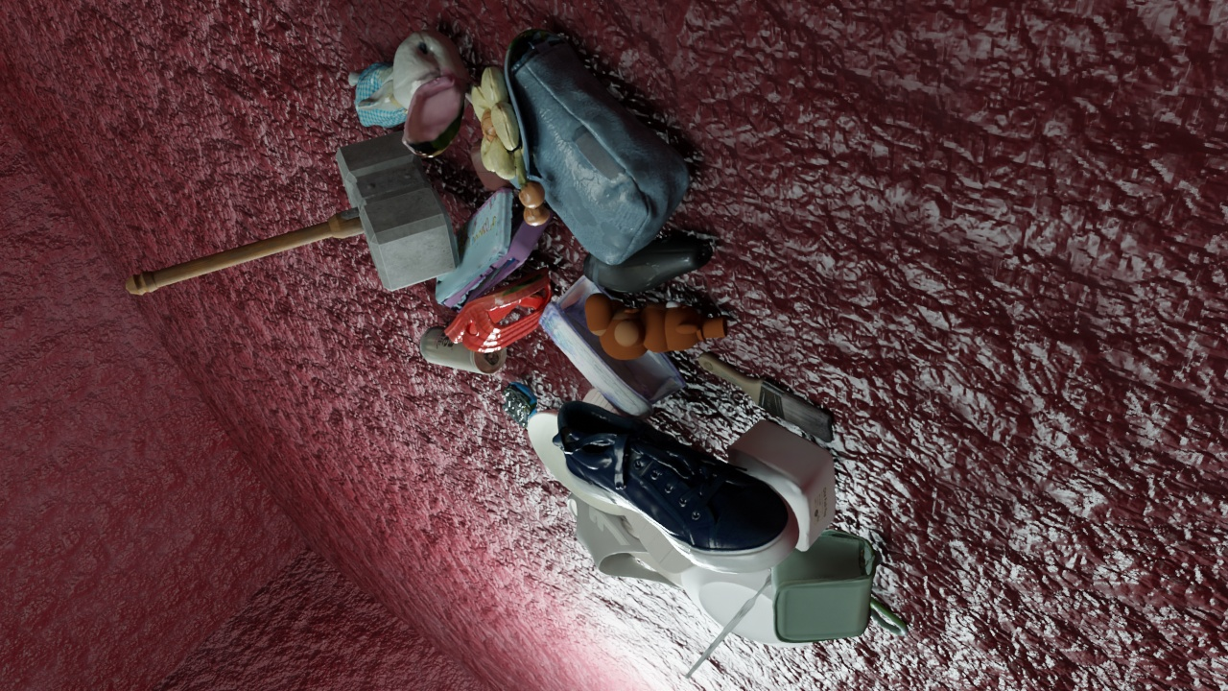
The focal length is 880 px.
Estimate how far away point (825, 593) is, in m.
0.881
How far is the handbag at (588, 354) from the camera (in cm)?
93.5
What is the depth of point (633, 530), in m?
0.970
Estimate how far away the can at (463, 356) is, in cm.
118.7
